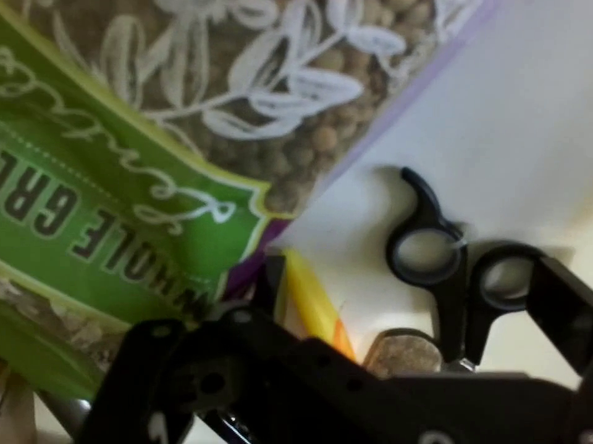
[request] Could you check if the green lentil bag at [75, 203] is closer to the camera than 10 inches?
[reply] yes
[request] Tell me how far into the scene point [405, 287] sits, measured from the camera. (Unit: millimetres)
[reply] 173 millimetres
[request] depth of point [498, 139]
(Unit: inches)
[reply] 5.5 inches
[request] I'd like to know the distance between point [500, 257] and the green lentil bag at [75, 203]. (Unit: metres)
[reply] 0.135 metres
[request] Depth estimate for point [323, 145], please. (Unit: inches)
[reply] 4.1 inches
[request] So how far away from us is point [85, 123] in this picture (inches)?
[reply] 3.9 inches
